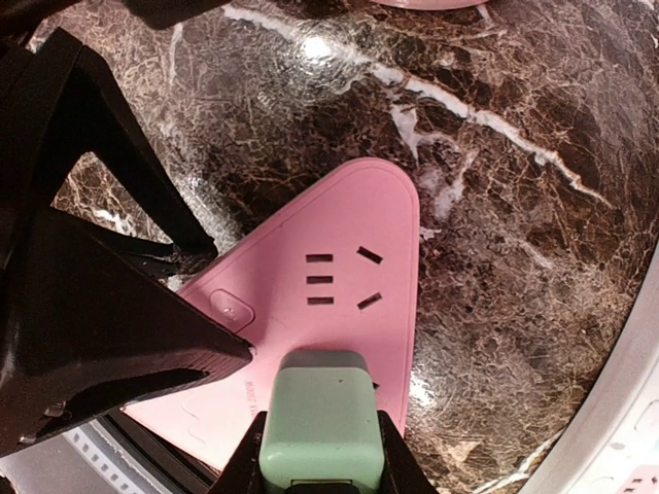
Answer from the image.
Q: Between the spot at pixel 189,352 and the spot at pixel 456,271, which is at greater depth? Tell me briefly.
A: The spot at pixel 456,271 is the farther one.
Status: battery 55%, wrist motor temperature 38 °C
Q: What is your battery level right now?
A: Your battery is at 55%.
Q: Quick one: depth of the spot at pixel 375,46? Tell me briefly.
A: Roughly 11.3 cm from the viewpoint.
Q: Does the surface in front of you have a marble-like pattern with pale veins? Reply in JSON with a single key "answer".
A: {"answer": "yes"}
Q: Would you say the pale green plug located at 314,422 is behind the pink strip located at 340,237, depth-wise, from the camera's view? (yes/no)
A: No
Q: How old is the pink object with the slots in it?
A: I can't tell its age from the photo.
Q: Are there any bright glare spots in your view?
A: Yes, light reflects off the shiny surface in a few bright spots, most clearly near the top.
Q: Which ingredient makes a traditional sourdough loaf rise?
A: A sourdough starter (wild yeast)
